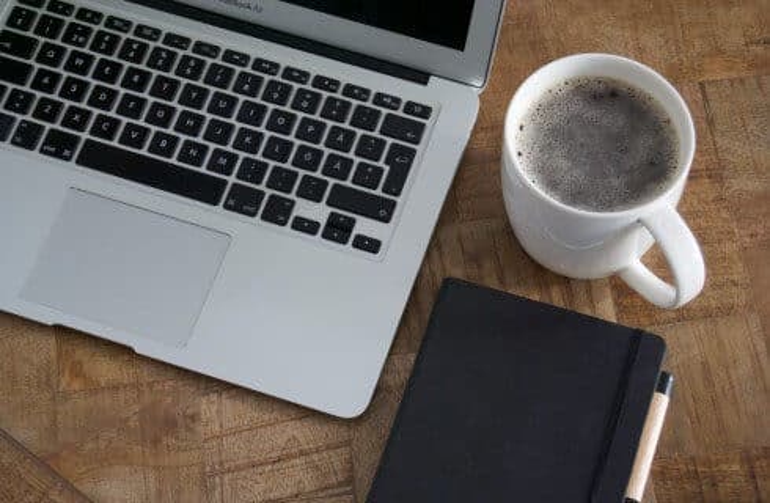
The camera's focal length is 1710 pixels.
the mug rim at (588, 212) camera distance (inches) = 31.8
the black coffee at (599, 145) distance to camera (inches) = 33.5
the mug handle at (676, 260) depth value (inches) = 31.5
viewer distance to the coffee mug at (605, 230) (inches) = 32.2
